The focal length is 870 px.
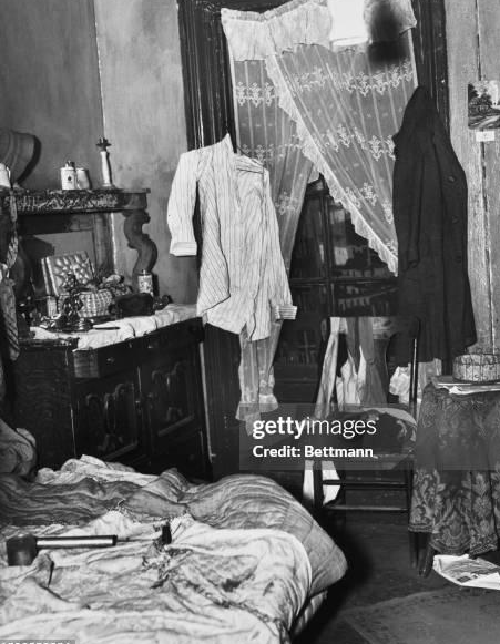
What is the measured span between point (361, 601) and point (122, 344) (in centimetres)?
161

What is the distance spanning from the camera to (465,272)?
425 cm

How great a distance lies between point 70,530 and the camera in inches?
103

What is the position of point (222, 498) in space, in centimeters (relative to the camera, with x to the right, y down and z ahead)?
(-9, 56, 277)

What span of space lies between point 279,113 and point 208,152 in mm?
427

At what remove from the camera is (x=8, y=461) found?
3699mm

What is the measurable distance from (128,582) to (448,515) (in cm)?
163

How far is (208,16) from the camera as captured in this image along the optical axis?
15.3ft

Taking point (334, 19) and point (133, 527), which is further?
point (334, 19)

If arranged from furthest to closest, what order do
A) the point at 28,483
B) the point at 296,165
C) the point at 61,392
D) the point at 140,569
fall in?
the point at 296,165 → the point at 61,392 → the point at 28,483 → the point at 140,569

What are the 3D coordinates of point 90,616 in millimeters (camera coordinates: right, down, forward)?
(-384, 709, 2100)

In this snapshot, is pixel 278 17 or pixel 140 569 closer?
pixel 140 569

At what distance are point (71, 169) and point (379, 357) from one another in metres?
1.81

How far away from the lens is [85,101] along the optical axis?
15.9 ft

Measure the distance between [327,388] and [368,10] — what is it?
1.90 m

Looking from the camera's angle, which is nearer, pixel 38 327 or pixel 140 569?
pixel 140 569

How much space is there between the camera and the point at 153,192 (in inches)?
194

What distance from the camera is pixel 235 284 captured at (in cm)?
466

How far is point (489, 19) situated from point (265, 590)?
3.07 metres

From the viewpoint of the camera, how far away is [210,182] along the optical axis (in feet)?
15.2

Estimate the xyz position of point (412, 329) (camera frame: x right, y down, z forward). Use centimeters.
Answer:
(78, 4, 416)

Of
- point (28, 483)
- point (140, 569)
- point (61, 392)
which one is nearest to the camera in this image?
point (140, 569)

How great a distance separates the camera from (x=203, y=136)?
4769mm
